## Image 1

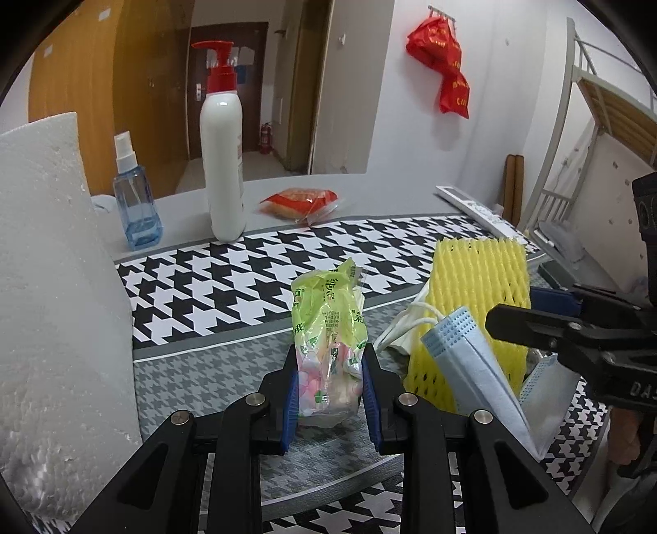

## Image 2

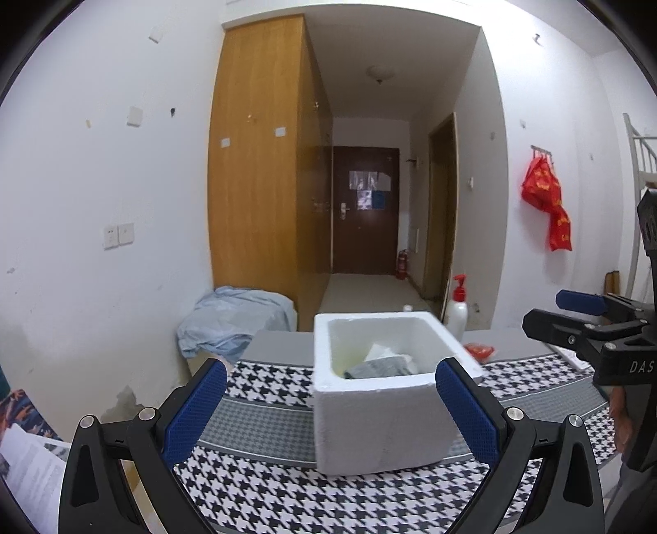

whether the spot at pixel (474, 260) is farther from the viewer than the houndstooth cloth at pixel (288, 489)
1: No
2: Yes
2
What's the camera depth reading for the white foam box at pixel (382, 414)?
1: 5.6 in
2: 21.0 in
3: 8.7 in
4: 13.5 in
3
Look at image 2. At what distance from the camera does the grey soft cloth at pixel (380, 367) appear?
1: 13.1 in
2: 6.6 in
1
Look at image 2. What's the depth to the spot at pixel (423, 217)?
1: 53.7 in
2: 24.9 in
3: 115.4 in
3
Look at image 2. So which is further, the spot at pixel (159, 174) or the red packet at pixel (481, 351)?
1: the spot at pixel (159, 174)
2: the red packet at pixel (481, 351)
1
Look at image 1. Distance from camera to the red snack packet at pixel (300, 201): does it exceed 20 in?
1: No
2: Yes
1
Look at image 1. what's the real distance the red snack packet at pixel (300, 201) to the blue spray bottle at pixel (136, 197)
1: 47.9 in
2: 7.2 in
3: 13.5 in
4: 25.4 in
2
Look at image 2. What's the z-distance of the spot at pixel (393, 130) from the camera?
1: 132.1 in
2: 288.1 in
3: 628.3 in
1
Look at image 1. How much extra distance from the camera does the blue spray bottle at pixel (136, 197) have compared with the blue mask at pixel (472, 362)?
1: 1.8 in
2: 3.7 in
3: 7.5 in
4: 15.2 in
2
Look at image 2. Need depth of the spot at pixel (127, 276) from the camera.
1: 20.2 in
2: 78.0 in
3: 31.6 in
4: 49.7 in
3
